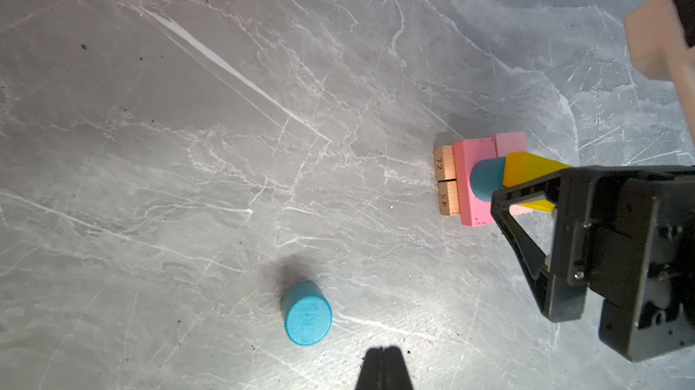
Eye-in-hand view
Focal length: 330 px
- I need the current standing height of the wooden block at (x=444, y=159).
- It's 0.016 m tall.
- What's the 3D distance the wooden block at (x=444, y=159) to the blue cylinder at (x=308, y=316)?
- Looks like 0.140 m.
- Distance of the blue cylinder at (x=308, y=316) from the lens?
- It's 0.201 m away.
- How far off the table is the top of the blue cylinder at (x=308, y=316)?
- Its top is 0.030 m up.
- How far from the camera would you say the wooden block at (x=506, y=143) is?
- Looks like 0.257 m.
